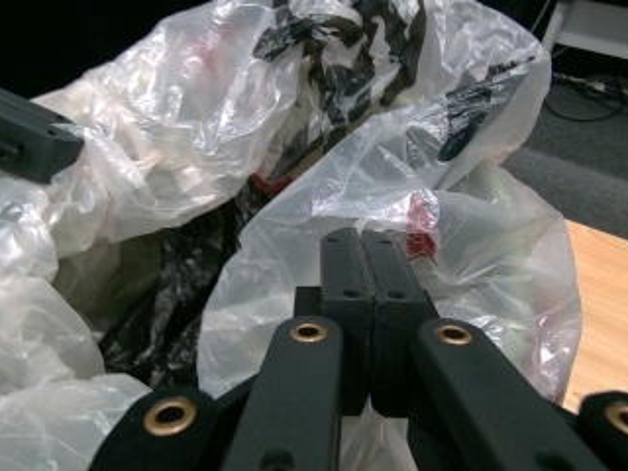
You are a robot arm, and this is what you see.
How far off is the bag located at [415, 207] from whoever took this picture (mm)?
About 135 mm.
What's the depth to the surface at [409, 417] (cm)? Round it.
8 cm from the camera.
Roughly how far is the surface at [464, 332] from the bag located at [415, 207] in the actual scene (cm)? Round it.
7 cm or so.
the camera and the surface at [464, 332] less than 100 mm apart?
Yes
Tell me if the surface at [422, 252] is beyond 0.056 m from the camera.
Yes
